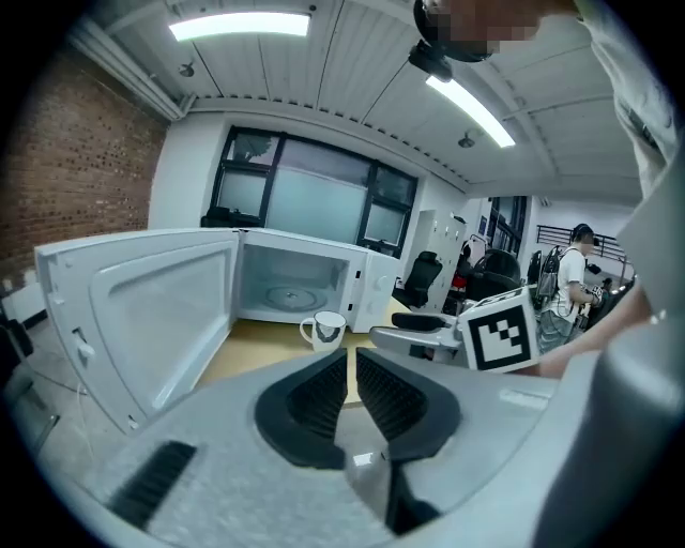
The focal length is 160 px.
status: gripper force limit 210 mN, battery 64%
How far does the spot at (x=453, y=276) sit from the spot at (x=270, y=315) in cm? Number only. 331.0
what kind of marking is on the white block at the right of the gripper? it has a black and white square marker pattern, like a fiducial tag.
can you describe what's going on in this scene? a gripper with black jaws is facing an open white microwave on a table, with a mug sitting just in front of it. behind that is a room with wide windows, bright ceiling lights and some office chairs. a person wearing a backpack is standing off to the right.
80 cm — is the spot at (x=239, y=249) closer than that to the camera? yes
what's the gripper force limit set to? the gripper force limit is 210 mN.
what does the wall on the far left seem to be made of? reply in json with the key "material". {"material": "brick"}
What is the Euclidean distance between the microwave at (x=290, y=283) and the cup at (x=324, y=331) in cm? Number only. 37.1
